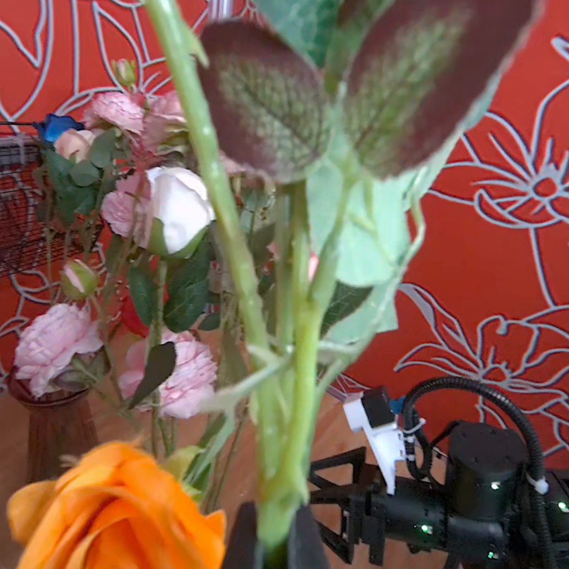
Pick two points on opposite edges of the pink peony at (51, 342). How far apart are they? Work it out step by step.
Real size: about 4.6 cm
Edges: (33, 320), (69, 364)
Size in pixels = sqrt((69 - 33)^2 + (364 - 320)^2) = 57 px
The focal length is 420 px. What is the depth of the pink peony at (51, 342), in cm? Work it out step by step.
Distance from the camera = focal length * real size / size in pixels = 420 * 4.6 / 57 = 33.9 cm
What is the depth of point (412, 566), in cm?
58.3
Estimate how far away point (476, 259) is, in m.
0.70
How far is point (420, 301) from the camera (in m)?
0.78
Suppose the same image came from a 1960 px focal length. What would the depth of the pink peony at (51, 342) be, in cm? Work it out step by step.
Distance from the camera = focal length * real size / size in pixels = 1960 * 4.6 / 57 = 158.2 cm
